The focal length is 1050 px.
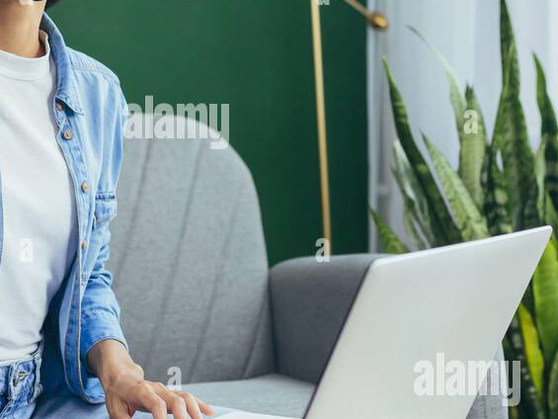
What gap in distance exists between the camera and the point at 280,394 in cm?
197

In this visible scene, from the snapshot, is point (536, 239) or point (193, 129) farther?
point (193, 129)

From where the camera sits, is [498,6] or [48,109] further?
[498,6]

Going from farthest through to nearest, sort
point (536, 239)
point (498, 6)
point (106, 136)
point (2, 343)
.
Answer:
point (498, 6)
point (106, 136)
point (2, 343)
point (536, 239)

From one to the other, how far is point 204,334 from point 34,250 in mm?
958

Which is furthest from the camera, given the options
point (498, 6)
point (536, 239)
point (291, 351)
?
point (498, 6)

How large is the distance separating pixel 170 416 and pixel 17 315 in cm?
27

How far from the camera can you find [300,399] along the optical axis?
193 centimetres

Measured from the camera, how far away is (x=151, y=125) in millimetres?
2339

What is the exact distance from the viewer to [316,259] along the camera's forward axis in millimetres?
2176

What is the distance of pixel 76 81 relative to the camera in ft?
4.66

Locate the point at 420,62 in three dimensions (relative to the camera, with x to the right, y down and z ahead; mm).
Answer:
(394, -414, 2983)

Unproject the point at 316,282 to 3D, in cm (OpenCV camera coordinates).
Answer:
(7, 14, 212)

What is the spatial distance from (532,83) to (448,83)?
206mm

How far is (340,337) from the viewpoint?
671mm

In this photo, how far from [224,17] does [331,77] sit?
1.31 feet

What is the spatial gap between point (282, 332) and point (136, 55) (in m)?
1.13

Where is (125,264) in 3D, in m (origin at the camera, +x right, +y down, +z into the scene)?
(-0.32, 0.11, 2.17)

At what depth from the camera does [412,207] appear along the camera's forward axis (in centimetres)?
246

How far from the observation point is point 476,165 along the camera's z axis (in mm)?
2315

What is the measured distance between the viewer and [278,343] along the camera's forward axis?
2268mm

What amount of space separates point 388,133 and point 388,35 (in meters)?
0.29

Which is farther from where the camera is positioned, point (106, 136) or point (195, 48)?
point (195, 48)
